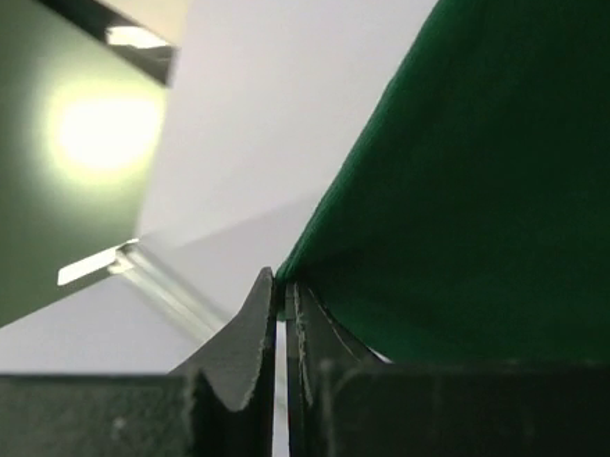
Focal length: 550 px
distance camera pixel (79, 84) 98.8 centimetres.
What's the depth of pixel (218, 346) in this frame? 9.3 centimetres.
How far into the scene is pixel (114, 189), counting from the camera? 103.2 centimetres.
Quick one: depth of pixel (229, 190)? 66.3 centimetres.
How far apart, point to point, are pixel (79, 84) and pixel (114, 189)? 20.3 centimetres.
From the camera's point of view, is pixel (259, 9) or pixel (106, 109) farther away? Pixel (106, 109).
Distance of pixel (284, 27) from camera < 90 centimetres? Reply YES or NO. YES.
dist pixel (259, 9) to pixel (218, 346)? 54.1 centimetres.
